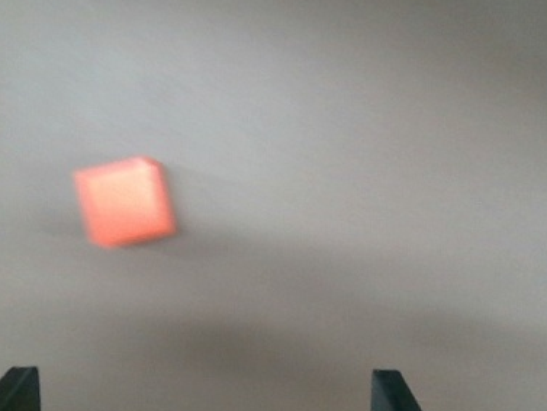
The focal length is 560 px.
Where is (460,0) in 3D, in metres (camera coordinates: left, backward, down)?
(-0.146, -0.436, -0.160)

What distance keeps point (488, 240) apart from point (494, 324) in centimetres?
6.7

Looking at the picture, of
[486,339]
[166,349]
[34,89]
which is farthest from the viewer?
[486,339]

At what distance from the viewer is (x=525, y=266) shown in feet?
1.513

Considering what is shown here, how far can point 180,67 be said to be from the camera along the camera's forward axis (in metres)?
0.410

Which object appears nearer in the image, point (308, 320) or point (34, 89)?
point (34, 89)

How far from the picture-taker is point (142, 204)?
1.210 ft

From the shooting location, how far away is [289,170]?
1.403 ft

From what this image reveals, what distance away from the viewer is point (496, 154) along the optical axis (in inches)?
17.75

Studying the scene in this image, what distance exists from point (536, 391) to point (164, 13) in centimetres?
41.6

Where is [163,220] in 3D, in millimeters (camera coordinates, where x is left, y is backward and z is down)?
(74, -374, 9)

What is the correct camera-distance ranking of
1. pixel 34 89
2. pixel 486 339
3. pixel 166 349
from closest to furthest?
pixel 34 89 < pixel 166 349 < pixel 486 339

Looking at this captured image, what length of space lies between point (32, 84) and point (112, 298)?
168mm

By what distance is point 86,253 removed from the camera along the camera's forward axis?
0.412 meters

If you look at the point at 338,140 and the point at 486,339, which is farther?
the point at 486,339

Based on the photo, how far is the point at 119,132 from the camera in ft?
1.336

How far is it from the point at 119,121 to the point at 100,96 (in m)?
0.023

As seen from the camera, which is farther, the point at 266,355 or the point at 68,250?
the point at 266,355

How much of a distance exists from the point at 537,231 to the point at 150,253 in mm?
306

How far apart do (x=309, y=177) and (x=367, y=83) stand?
85mm

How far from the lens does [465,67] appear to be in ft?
1.448

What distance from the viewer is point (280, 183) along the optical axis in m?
0.427

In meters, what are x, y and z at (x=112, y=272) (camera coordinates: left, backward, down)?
(0.120, -0.416, 0.049)
